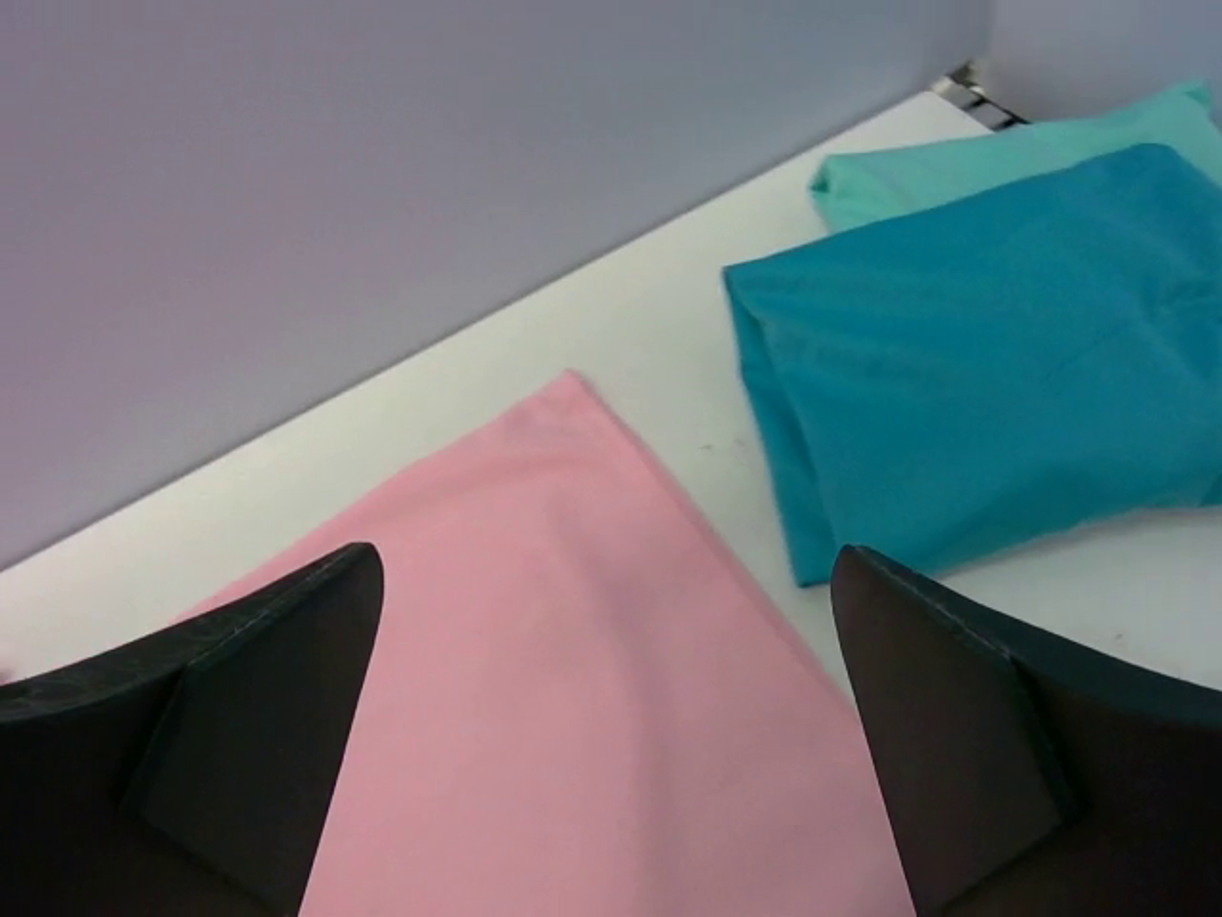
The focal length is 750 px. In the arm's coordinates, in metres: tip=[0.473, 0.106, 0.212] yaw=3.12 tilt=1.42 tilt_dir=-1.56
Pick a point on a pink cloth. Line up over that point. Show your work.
Pink cloth: pixel (600, 734)
Going straight down, the gripper lands at: (717, 746)
Offset right in the picture ≈ -0.051 m
Offset up in the picture ≈ 0.007 m
Picture right, in the arm's axes = (cos(yaw), sin(yaw)) = (cos(3.12), sin(3.12)) = (-1.000, 0.022)
Picture up, in the arm's axes = (-sin(yaw), cos(yaw)) = (-0.022, -1.000)
Move = offset right · picture right + offset up · picture up = -0.051 · (-1.000, 0.022) + 0.007 · (-0.022, -1.000) = (0.051, -0.008) m
Target = tip + move = (0.473, 0.106) + (0.051, -0.008) = (0.524, 0.098) m
Distance to move = √(0.051² + (-0.008)²) = 0.052 m
Lined up before moving (within 0.02 m)? 0.052 ≥ 0.02, so no
